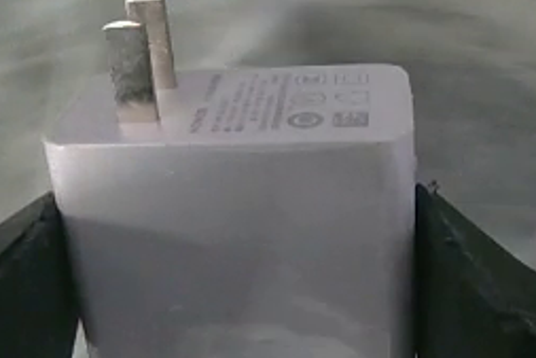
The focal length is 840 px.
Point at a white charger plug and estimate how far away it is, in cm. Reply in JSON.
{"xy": [238, 202], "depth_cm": 12.0}
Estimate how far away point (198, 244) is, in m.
0.124
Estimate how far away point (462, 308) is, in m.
0.097
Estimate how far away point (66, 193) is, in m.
0.124
